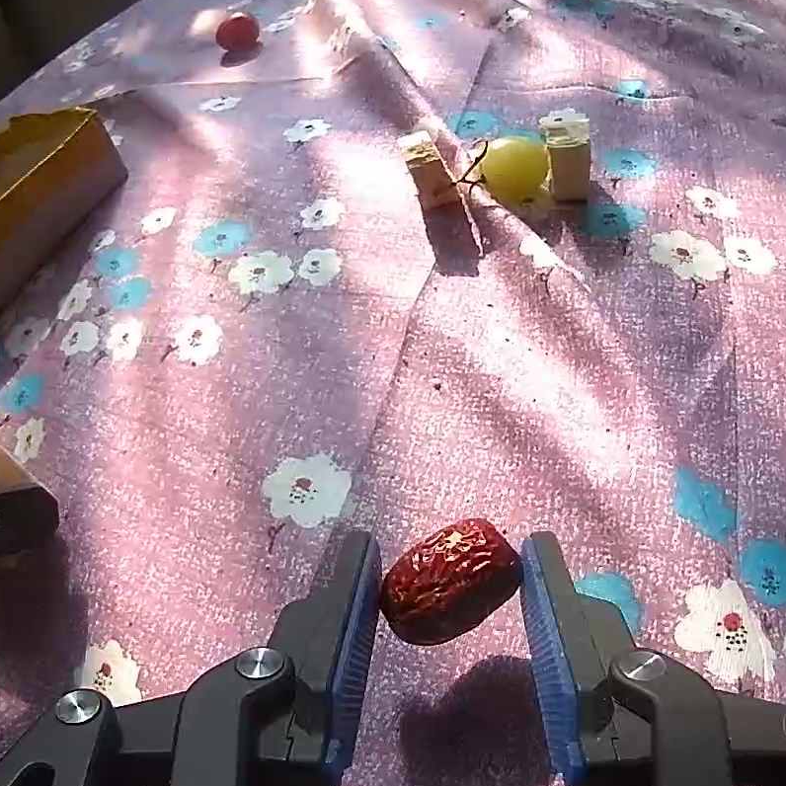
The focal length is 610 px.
1. If the green grape at pixel x=515, y=167 were pushed to the right in the image, would it end up nearer the photo's centre?
No
2. To touch the red date, would the camera have to travel farther than the green grape at pixel x=515, y=167 is from it?
No
3. If you ran a tape measure from the lens to each object, which of the red date or the green grape at pixel x=515, y=167 would give the smaller reading?
The red date
